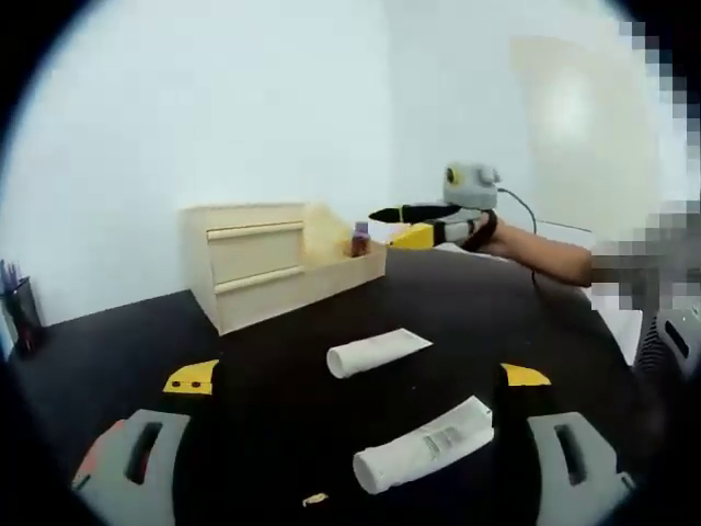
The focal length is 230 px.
### The purple-capped bottle located at column 359, row 240 and the black desk located at column 263, row 439: which is further from the camera? Use a full sentence.
Comparing the purple-capped bottle located at column 359, row 240 with the black desk located at column 263, row 439, the object at greater depth is the purple-capped bottle.

### which is nearer, the point at column 427, row 429 or the point at column 255, row 362
Use a full sentence.
Depth-wise, of the point at column 427, row 429 and the point at column 255, row 362, the nearer is the point at column 427, row 429.

### What's the depth to the point at column 175, row 264, in metres? Use a full sentence.
Measured from the camera, the point at column 175, row 264 is 0.328 m away.

### Say the depth of the point at column 444, row 203. Give it in metres. Use a full sentence.
The distance from the camera to the point at column 444, row 203 is 0.324 m.

### At what distance from the camera does the point at column 207, row 111 appear, in metres? Use a full sentence.
The depth of the point at column 207, row 111 is 0.297 m.

